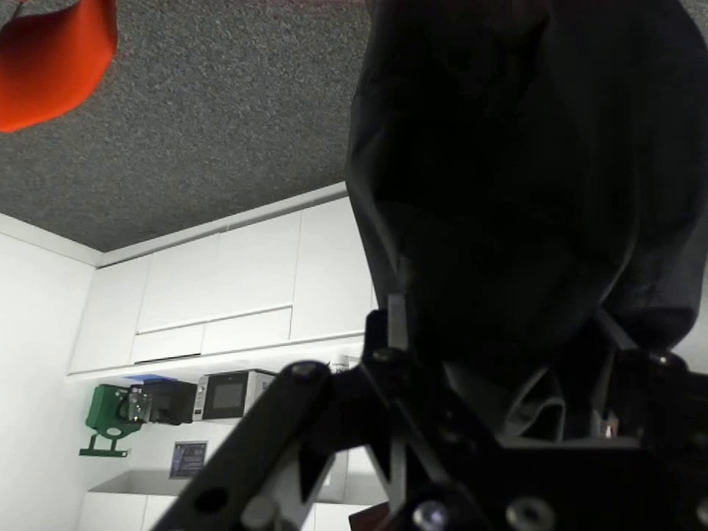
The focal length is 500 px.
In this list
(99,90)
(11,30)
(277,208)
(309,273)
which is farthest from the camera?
(277,208)

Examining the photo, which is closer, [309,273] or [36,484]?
[309,273]

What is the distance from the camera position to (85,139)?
243.9 cm

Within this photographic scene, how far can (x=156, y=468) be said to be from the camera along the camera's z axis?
11.198 ft

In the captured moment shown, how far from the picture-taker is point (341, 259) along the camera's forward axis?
2379mm

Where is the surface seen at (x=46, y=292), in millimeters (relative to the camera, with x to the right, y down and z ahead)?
(-1932, 169, 3346)

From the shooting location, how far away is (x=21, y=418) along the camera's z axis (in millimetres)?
3112

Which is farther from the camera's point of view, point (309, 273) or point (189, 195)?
point (189, 195)

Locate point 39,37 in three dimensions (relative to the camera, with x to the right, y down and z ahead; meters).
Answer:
(-0.641, -0.467, 1.088)

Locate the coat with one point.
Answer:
(540, 185)

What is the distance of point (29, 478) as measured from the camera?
309.4 centimetres

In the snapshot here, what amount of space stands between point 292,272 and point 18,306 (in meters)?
1.854

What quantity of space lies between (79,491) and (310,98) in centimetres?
285.3

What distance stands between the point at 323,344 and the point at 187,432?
63.69 inches

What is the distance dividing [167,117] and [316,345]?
1.186 metres

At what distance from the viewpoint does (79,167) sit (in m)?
2.676

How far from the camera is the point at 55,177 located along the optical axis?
2.767m

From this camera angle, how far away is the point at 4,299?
3160mm
